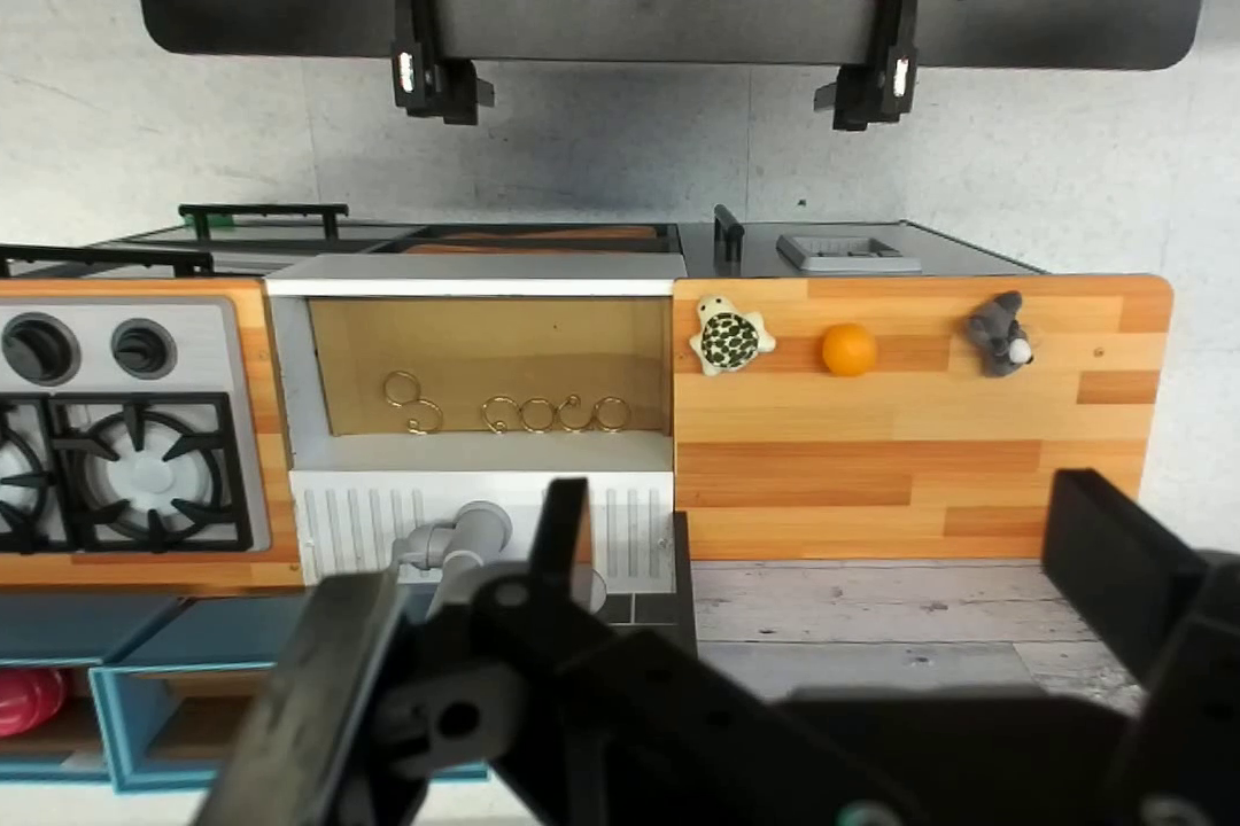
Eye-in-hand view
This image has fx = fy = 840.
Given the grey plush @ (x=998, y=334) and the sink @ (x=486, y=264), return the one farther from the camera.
The sink.
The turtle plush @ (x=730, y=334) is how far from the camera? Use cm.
67.2 centimeters.
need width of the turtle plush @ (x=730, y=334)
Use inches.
2.4 inches.
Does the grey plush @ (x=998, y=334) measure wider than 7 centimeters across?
No.
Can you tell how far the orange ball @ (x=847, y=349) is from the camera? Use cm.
66.1 centimeters.
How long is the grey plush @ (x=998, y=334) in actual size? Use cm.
6.1 centimeters.
